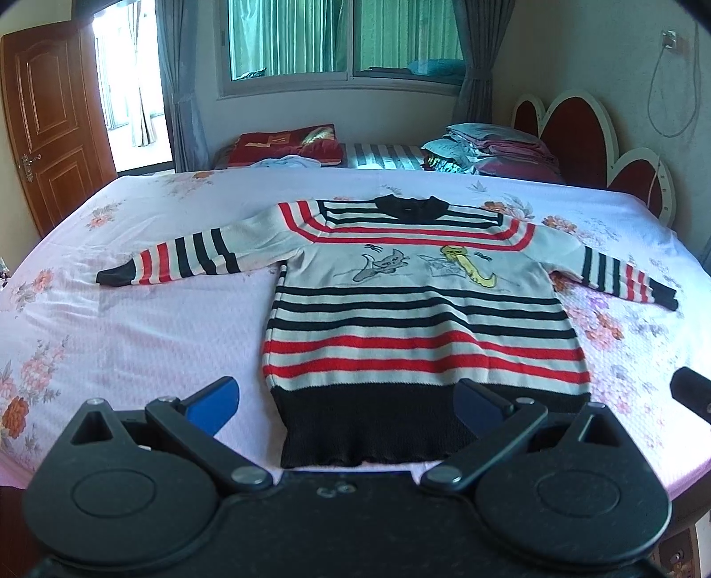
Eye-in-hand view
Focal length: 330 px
Figure out whether the spot at (290,126) or the bed at (133,329) is nearer the camera. the bed at (133,329)
I'd like to know which is nearer the camera: the spot at (408,56) or the spot at (553,98). the spot at (553,98)
What's the range from the camera to the spot at (305,324)? roughly 0.42m
Guess how far the spot at (176,375) is from the lens. roughly 0.35m
Need to know if the spot at (112,117) is further from the camera than the spot at (333,165). (Y/N) Y
How far would I have to move to get from the bed at (133,329) to the spot at (408,56) in a straight line? roughly 2.47m
How far is the spot at (305,324) to the spot at (176,375)? roughly 0.18m
